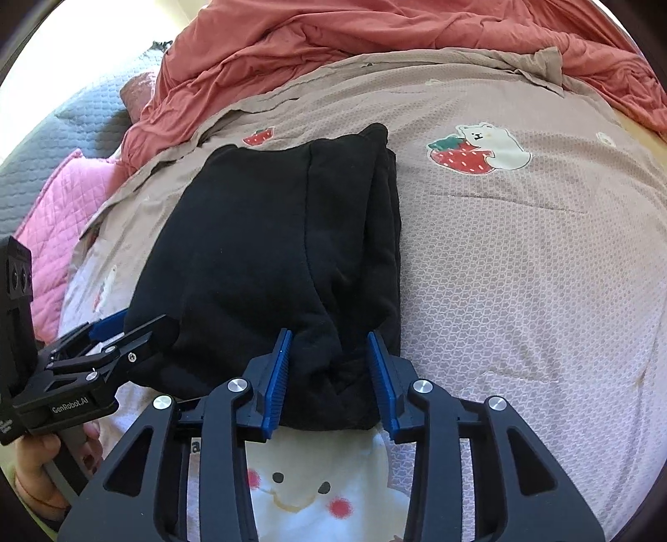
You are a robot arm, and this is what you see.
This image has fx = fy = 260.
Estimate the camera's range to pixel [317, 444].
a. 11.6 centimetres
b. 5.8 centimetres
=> a.
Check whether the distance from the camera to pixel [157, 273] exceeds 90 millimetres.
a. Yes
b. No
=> a.
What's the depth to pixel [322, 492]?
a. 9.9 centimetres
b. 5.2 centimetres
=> a.
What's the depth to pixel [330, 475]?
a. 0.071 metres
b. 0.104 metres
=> b.
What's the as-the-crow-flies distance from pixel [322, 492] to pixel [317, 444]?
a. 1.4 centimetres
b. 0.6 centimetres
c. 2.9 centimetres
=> c.
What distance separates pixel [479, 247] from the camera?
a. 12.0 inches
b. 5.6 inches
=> b.
